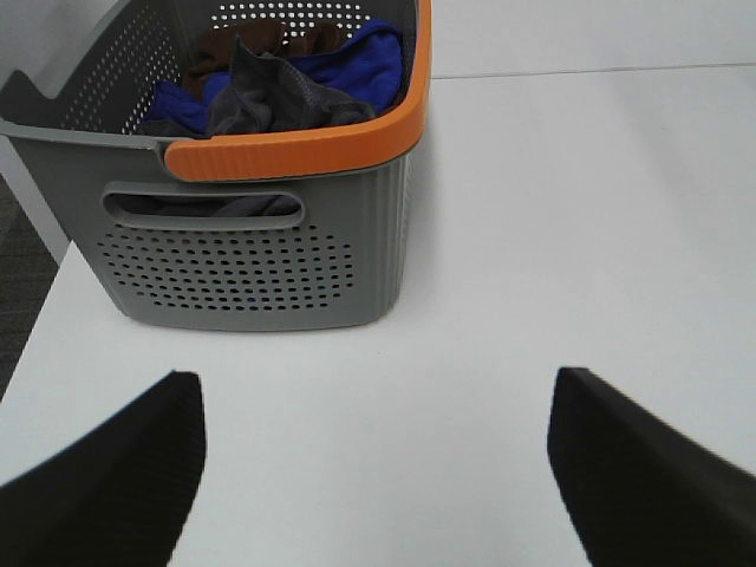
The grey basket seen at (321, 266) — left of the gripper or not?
yes
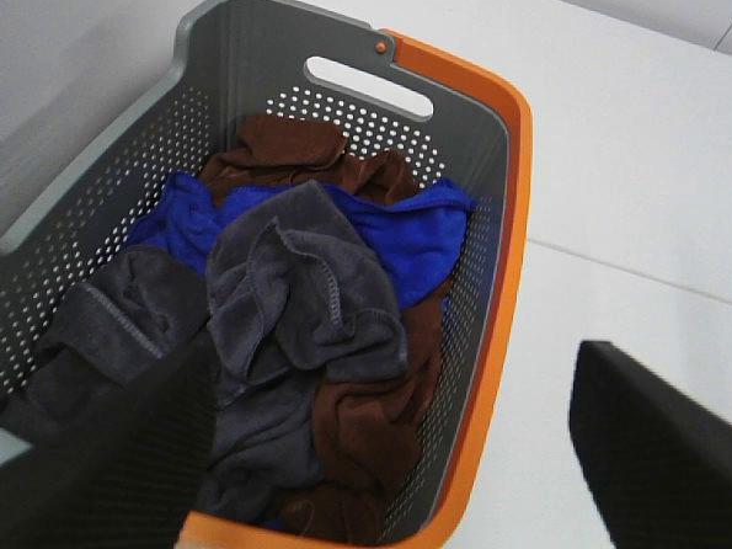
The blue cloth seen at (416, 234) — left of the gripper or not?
no
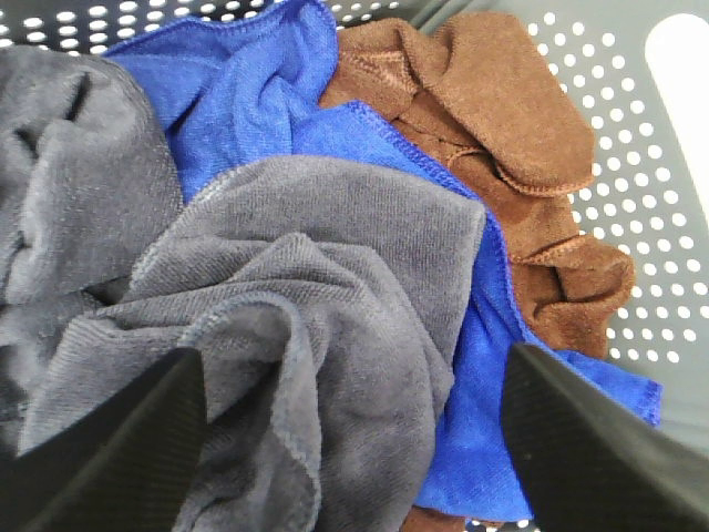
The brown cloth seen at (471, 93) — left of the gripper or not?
no
